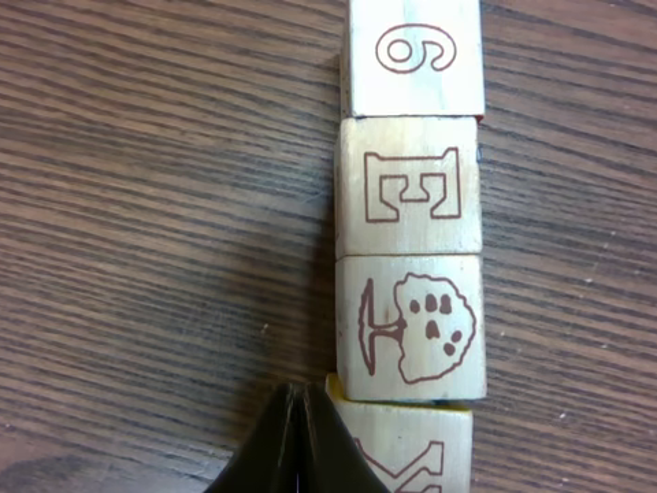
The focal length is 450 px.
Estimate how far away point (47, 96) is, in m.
0.131
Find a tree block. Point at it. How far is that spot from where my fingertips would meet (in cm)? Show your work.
Where the fingertips would meet: pixel (294, 408), depth ≈ 9.5 cm
Tree block: pixel (411, 327), depth ≈ 9.3 cm
Forward = object depth - fingertip depth = 9.3 - 9.5 = -0.2 cm
Right of the fingertips ≈ 2.4 cm
Down from the fingertips ≈ -1.7 cm
Distance = √(forward² + right² + down²) = √((-0.2)² + 2.4² + (-1.7)²) = 2.9 cm
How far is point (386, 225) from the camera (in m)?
0.095
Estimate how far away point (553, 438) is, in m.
0.118
